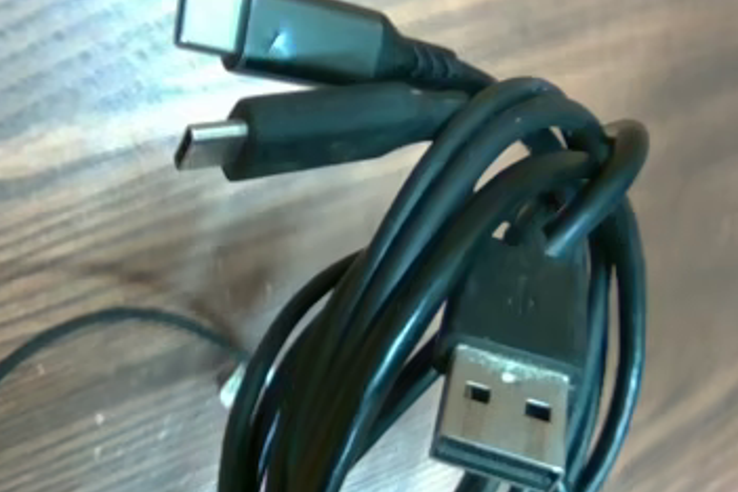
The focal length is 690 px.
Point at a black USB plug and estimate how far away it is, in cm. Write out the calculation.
Position in the image: (514, 324)
Opposite edges: (443, 346), (579, 372)
Apparent size = √((579 − 443)² + (372 − 346)²) = 138 px
Real size ≈ 1.8 cm
Distance from the camera = focal length × real size ÷ apparent size = 690 × 1.8 ÷ 138 = 9.0 cm
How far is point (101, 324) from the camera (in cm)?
20.2
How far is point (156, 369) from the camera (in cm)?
20.8
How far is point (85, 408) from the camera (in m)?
0.205
